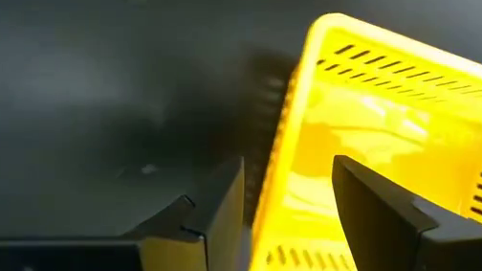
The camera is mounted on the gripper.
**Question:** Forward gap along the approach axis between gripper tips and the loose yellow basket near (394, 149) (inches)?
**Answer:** About 2.2 in.

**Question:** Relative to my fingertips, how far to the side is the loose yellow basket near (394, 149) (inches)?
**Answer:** Right by 2.3 in.

